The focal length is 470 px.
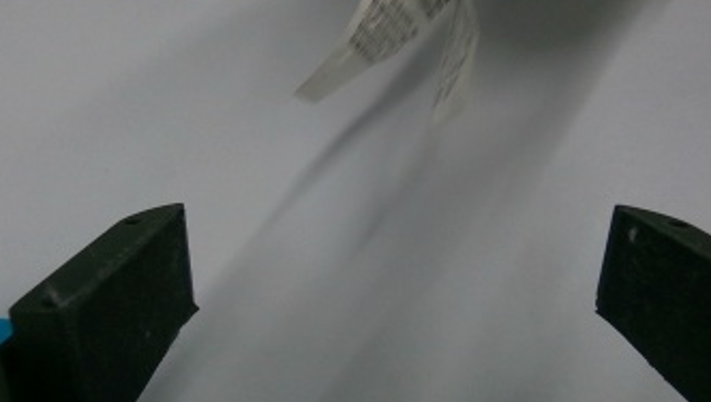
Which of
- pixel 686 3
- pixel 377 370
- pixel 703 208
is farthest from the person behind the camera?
pixel 686 3

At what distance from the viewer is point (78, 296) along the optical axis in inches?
2.37

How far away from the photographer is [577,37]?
205 millimetres

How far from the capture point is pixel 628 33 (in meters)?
0.20

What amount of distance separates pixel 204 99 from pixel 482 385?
15.6cm

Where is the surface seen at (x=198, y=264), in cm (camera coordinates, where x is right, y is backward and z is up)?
(-5.3, -15.8, -2.1)

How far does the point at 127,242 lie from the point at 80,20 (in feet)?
0.73

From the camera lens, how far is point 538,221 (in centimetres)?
15.7

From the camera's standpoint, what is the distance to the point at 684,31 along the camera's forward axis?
0.662ft

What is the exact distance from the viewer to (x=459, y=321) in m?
0.14

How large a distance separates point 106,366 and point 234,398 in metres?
0.07

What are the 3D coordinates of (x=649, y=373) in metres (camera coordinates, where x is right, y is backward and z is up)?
(0.081, -0.128, -0.047)

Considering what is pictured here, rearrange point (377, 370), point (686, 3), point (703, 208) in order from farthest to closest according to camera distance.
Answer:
point (686, 3) > point (703, 208) > point (377, 370)

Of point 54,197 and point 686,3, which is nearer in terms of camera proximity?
point 54,197

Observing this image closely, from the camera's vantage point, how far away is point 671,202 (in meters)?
0.16

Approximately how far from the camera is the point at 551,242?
0.498 feet

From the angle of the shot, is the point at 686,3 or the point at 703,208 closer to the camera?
the point at 703,208

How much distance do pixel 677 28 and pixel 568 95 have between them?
0.07m

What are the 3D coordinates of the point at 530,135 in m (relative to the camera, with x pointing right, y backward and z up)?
(0.067, -0.177, 0.025)

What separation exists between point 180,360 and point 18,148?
126mm

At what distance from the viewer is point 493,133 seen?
0.18 metres

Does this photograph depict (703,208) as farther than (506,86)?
No

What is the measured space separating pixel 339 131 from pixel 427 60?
0.179ft
